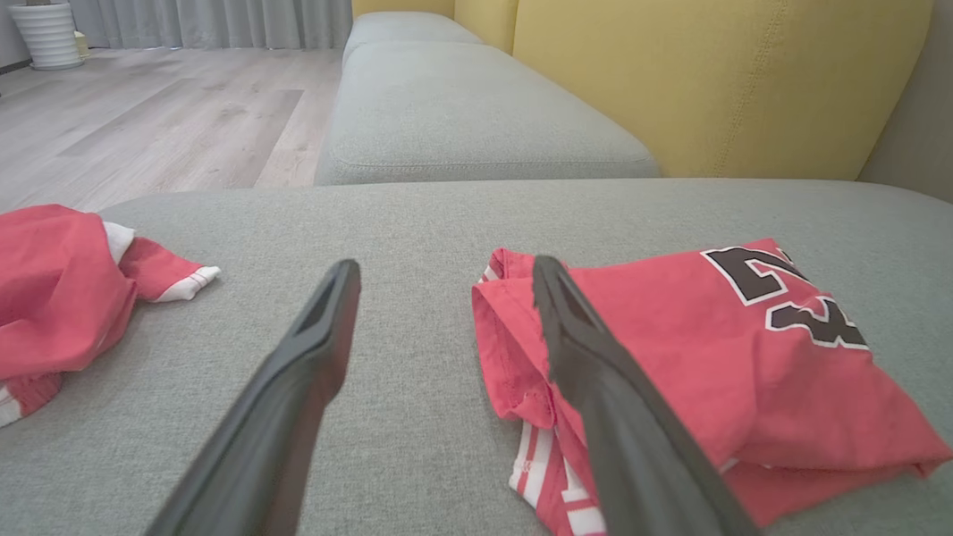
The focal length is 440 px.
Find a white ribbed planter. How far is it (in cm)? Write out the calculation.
Position in the image: (44, 20)
Edges: (24, 40), (75, 29)
Size in pixels = sqrt((75 - 24)^2 + (40 - 29)^2) = 52 px
Actual size: about 28.9 cm
Distance from the camera = focal length * actual size / size in pixels = 440 * 28.9 / 52 = 244.5 cm
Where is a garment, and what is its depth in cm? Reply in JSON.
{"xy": [8, 293], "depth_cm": 22.7}
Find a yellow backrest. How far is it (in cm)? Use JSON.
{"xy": [731, 37], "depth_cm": 62.2}
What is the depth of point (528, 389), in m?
0.226
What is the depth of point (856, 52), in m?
0.584
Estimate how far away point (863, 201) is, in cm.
49.9
